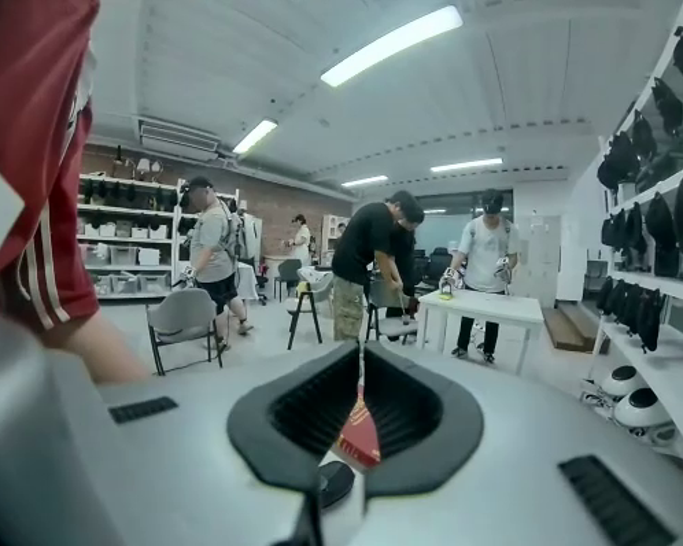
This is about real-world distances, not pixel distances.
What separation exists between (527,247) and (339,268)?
3.827 m

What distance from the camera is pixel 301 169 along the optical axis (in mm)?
4616

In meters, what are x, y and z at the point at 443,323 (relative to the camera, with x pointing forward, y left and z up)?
(1.778, -0.933, -0.487)

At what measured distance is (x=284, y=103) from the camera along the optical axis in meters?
2.111

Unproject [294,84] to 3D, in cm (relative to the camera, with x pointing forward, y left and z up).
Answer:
(175.2, 59.9, 209.4)

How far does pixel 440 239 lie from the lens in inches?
181.18

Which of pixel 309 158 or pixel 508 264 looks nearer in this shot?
pixel 508 264

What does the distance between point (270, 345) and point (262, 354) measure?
0.706ft

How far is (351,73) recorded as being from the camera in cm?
120.6

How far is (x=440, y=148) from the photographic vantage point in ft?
8.903

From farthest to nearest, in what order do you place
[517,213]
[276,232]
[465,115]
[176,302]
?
[276,232], [517,213], [465,115], [176,302]

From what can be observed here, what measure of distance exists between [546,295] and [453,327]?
2.213 meters

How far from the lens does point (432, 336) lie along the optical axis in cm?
235.2

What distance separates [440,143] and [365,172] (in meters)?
1.804

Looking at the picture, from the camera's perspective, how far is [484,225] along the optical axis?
4.850ft

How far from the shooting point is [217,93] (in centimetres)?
182.9

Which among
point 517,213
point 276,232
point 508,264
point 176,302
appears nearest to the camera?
point 176,302

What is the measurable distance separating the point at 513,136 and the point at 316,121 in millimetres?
2913

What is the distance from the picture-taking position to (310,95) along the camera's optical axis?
6.321ft

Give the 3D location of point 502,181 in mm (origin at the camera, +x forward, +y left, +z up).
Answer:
(3381, -3467, 1882)

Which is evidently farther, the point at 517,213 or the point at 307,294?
the point at 517,213

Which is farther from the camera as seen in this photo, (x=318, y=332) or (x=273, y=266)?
(x=273, y=266)

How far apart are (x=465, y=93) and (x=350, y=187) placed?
11.700ft
